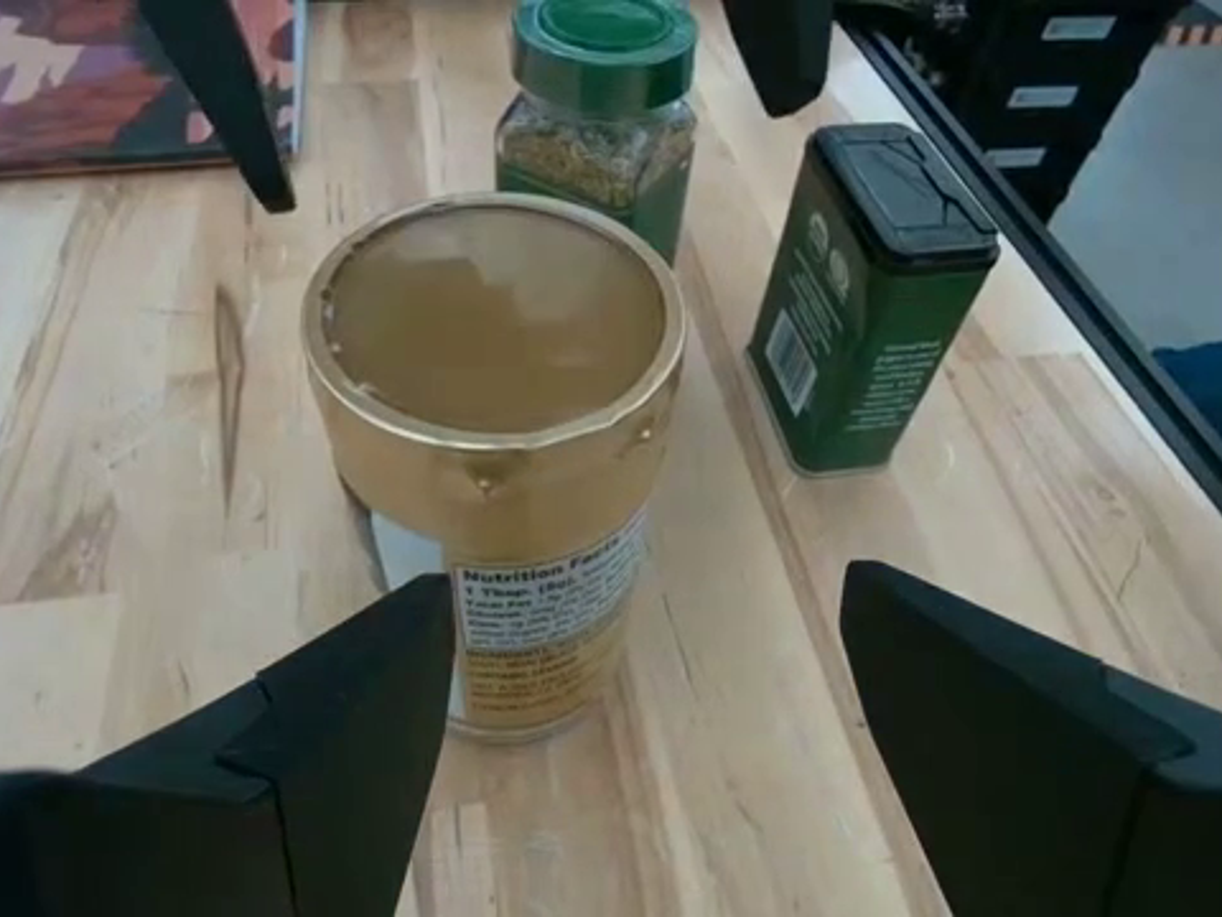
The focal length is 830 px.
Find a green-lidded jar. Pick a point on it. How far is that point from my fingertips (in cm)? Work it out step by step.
Where the fingertips would meet: pixel (650, 611), depth ≈ 11.0 cm
Green-lidded jar: pixel (599, 115), depth ≈ 19.4 cm
Forward = object depth - fingertip depth = 19.4 - 11.0 = 8.4 cm
Right of the fingertips ≈ -0.4 cm
Down from the fingertips ≈ -10.2 cm
Total distance = sqrt(forward^2 + right^2 + down^2) = sqrt(8.4^2 + (-0.4)^2 + (-10.2)^2) = 13.2 cm
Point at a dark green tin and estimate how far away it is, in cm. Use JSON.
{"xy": [866, 296], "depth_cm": 20.0}
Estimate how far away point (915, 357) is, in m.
0.21
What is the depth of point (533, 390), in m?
0.13
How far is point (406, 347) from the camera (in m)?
0.13
